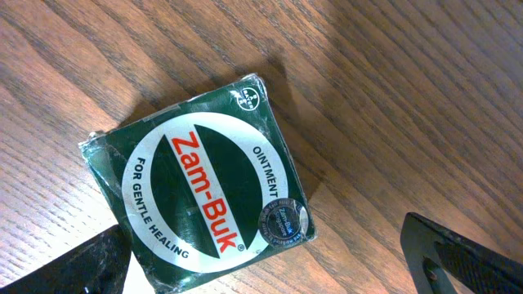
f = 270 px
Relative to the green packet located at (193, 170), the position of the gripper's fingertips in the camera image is lower.
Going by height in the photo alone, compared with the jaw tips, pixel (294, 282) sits lower.
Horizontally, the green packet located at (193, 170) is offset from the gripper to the left.
